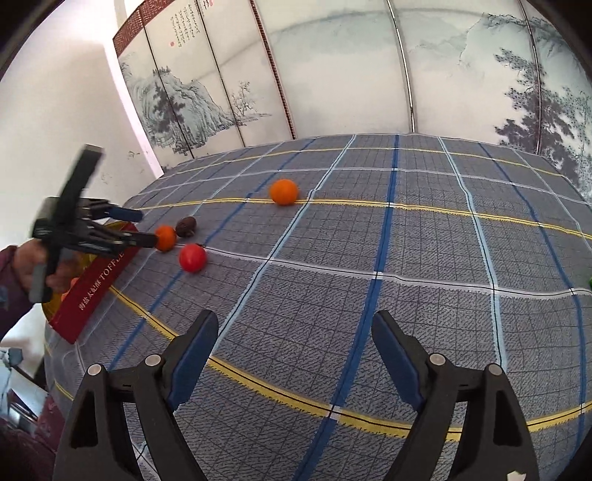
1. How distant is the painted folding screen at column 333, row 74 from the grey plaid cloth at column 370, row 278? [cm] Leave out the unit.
81
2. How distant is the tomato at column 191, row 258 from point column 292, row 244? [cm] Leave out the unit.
11
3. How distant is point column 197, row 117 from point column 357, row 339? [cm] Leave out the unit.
156
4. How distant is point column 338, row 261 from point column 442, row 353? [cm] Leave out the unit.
12
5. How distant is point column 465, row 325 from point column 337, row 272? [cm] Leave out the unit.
11
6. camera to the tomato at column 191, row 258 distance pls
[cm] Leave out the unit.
22
